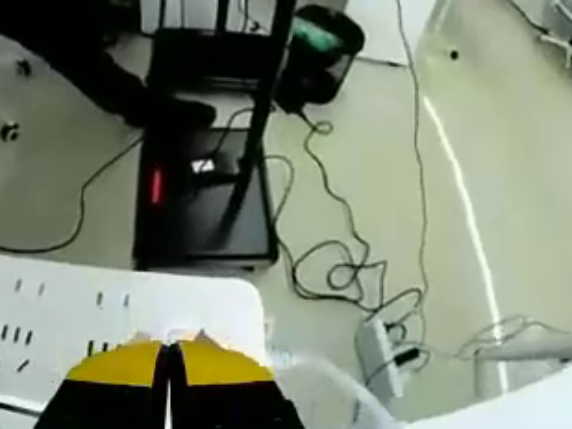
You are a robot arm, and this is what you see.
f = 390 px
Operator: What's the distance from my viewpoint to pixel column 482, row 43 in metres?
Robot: 2.18 m
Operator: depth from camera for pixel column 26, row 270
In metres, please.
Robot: 0.16 m
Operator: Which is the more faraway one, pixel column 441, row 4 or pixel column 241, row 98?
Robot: pixel column 441, row 4
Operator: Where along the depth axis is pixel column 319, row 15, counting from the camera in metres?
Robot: 1.27 m
